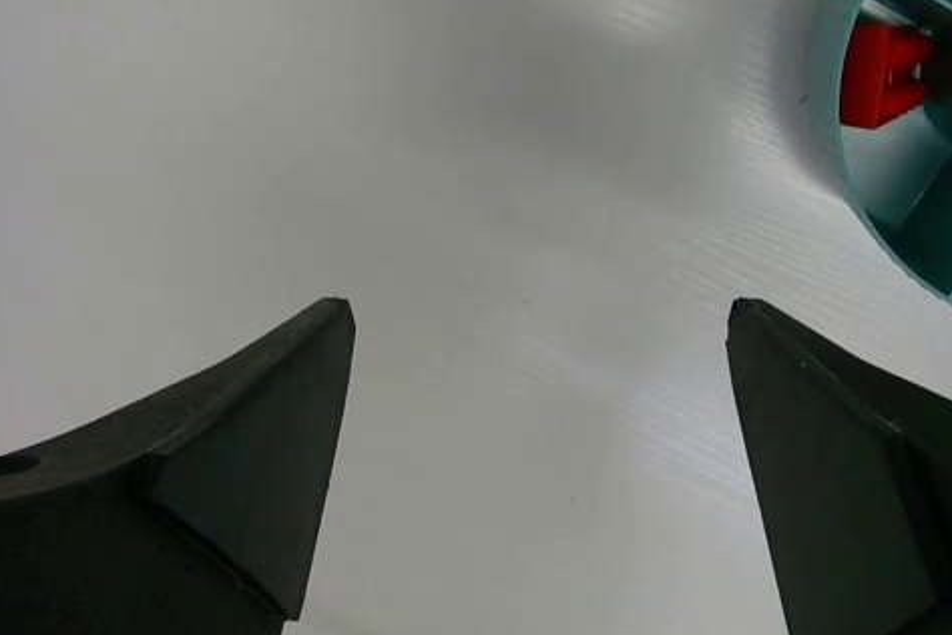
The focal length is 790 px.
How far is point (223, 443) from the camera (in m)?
0.089
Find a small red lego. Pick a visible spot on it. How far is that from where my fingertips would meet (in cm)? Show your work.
Where the fingertips would meet: at (538, 316), depth ~ 14.9 cm
Small red lego: at (884, 89), depth ~ 24.5 cm
Forward = object depth - fingertip depth = 24.5 - 14.9 = 9.6 cm
Right of the fingertips ~ 10.6 cm
Down from the fingertips ~ -5.6 cm
Total distance = sqrt(forward**2 + right**2 + down**2) = sqrt(9.6**2 + 10.6**2 + (-5.6)**2) = 15.4 cm
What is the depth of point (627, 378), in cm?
36.8
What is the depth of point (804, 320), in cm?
34.8
